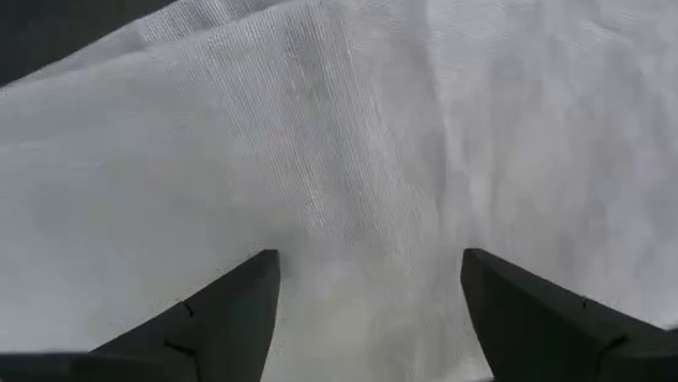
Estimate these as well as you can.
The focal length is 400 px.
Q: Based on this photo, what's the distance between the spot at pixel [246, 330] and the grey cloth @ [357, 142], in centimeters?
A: 5.4
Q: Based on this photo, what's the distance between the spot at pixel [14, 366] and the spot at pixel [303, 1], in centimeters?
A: 8.9
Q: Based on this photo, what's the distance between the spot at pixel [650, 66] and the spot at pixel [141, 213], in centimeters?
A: 14.0
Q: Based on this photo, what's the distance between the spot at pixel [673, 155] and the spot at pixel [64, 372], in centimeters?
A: 14.2
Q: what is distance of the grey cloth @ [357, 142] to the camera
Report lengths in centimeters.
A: 10.6
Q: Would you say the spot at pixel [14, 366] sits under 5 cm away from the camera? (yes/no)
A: yes
